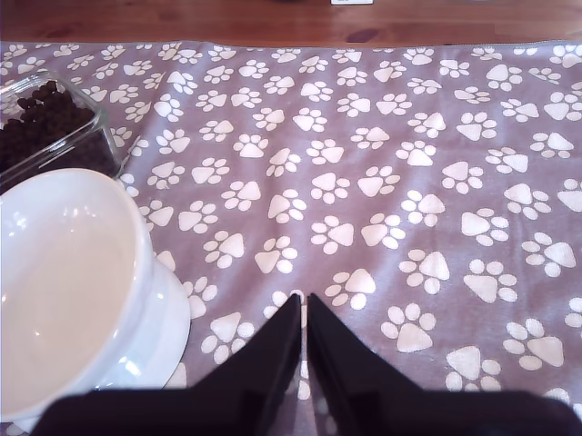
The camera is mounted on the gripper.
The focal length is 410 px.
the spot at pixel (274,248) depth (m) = 0.293
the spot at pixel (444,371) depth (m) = 0.228
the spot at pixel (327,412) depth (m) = 0.093
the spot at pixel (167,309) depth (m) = 0.236
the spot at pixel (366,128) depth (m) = 0.367
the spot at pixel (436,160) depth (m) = 0.333
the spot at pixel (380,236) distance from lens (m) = 0.291
